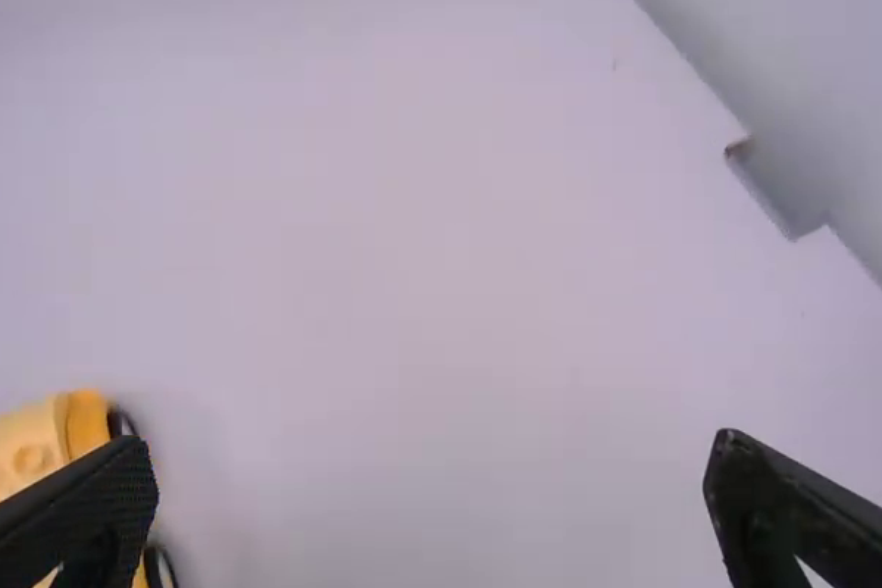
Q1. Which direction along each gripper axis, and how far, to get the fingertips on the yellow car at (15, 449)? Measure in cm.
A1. Shift 13 centimeters to the left, 6 centimeters down and 6 centimeters forward.

